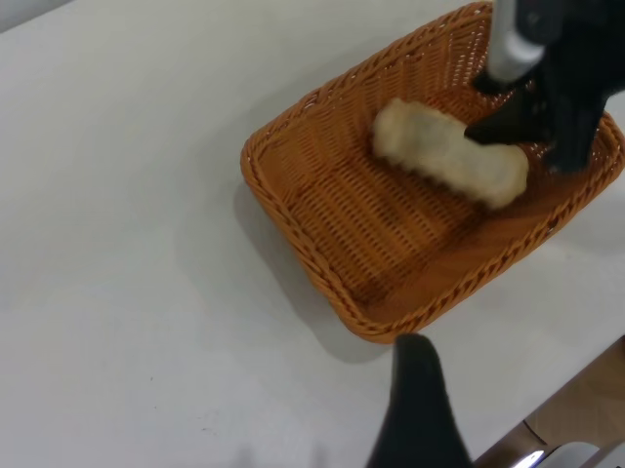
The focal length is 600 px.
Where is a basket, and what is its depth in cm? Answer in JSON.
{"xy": [293, 234], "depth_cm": 43.0}
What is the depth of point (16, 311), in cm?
47.6
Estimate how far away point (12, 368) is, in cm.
45.8
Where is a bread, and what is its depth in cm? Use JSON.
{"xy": [448, 154], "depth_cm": 51.1}
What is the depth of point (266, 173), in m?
0.47
